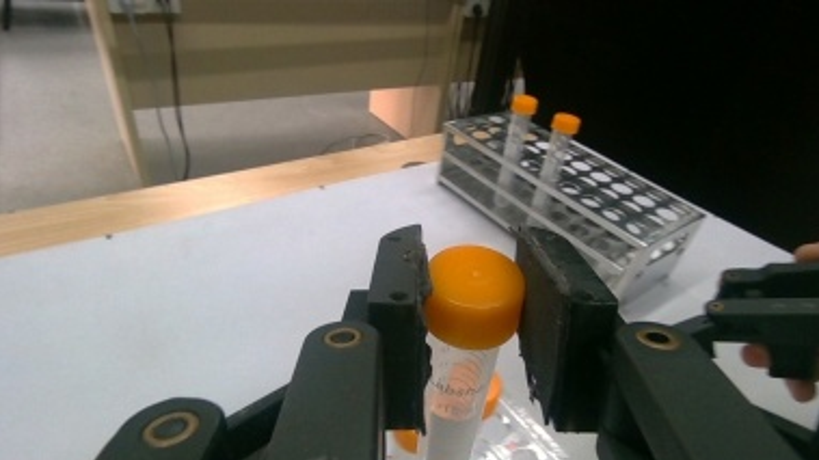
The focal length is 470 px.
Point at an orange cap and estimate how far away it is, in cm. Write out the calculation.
Pixel: (474, 305)
Edges: (434, 293), (522, 303)
Size in pixels = √((522 - 434)² + (303 - 293)²) = 89 px
True size ≈ 1.8 cm
Depth = focal length · true size / size in pixels = 470 · 1.8 / 89 = 9.5 cm
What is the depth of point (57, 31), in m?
2.962
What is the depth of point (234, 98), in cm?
152.6
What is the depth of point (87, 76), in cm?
245.6
